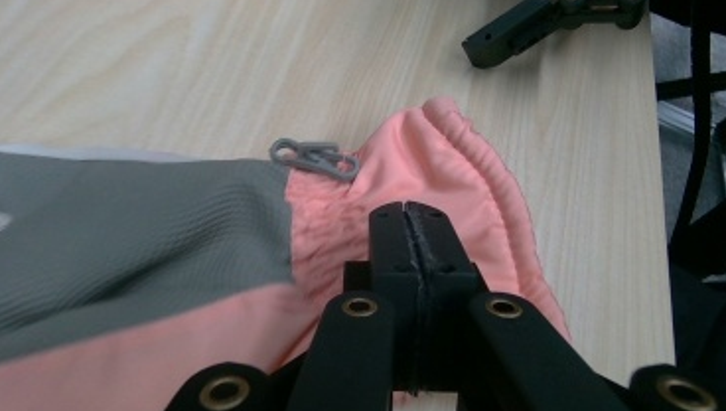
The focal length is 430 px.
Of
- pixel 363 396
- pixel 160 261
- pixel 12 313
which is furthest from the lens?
pixel 160 261

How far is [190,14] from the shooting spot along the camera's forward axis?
0.19 meters

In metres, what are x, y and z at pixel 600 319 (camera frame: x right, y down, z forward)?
(0.095, 0.045, 0.168)

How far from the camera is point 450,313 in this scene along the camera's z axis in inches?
3.18

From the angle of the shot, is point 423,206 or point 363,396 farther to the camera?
point 423,206

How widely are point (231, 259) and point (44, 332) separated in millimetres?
50

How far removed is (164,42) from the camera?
180 millimetres

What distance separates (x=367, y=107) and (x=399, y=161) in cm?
3.6

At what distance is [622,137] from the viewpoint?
21.7cm

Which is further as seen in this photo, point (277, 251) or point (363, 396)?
point (277, 251)

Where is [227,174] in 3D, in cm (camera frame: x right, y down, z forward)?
(-4.7, -1.1, 14.9)

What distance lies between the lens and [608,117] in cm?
22.2

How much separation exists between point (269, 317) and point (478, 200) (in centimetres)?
8.1

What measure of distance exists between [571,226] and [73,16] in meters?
0.23

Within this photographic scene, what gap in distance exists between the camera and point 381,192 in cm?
15.9

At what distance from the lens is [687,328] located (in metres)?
0.27

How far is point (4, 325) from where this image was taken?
104 mm

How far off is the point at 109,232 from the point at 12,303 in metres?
0.03

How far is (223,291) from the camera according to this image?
12.9cm

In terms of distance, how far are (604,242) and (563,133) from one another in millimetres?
57

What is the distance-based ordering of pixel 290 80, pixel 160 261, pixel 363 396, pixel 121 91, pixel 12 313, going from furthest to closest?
pixel 290 80, pixel 121 91, pixel 160 261, pixel 12 313, pixel 363 396

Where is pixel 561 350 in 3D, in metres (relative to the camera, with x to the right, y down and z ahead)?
(0.029, 0.021, 0.061)

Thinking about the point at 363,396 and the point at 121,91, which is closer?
the point at 363,396
